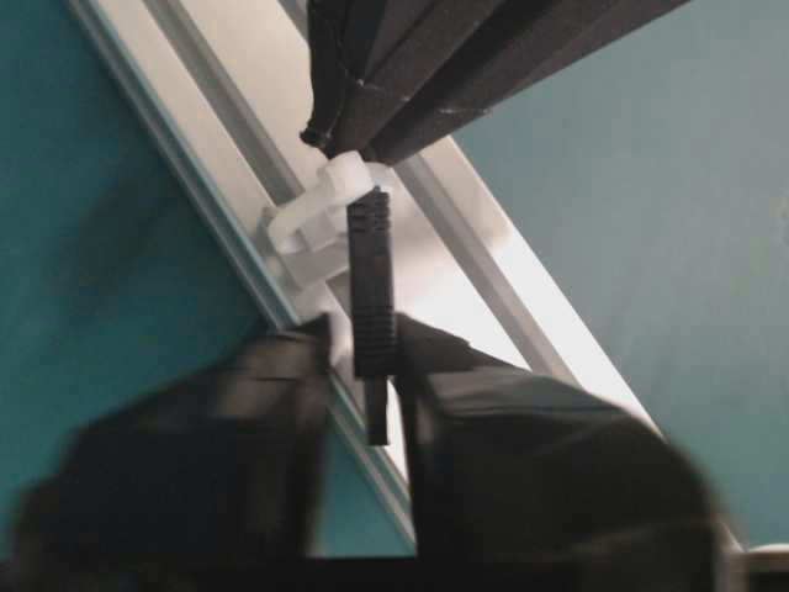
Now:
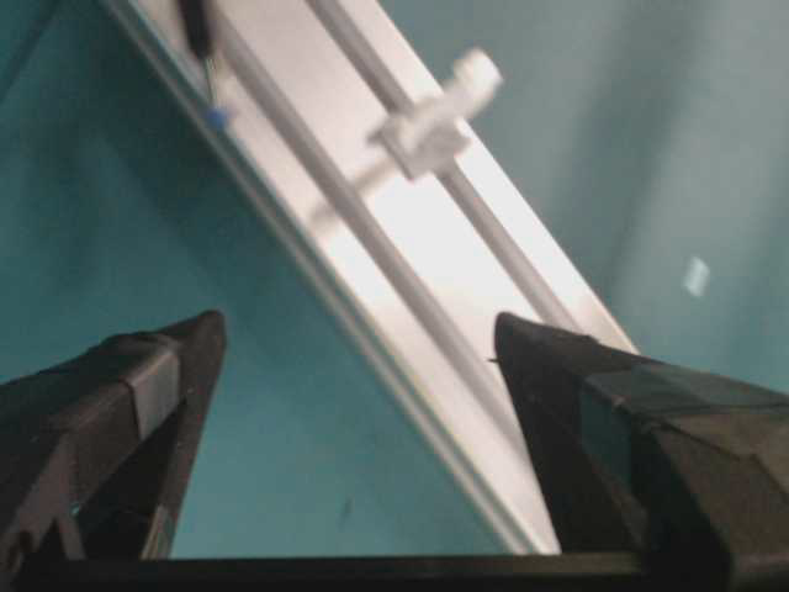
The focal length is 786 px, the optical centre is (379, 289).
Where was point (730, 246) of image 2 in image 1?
out of view
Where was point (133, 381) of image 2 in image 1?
on the gripper
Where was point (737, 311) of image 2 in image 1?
out of view
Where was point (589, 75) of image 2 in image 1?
out of view
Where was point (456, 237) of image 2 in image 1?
out of view
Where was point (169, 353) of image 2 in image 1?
on the gripper
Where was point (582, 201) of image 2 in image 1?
out of view
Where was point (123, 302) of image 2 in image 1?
out of view
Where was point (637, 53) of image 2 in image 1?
out of view
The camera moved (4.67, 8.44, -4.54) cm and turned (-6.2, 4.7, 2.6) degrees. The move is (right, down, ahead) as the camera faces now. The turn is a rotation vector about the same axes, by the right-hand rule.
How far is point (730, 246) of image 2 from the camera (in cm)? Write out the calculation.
Match in image 1: out of view, so can't triangulate
Depth by eye ~ 27.1 cm
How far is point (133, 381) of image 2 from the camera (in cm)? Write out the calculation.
Match in image 1: it moves with the camera, so can't triangulate
Depth by eye ~ 10.7 cm
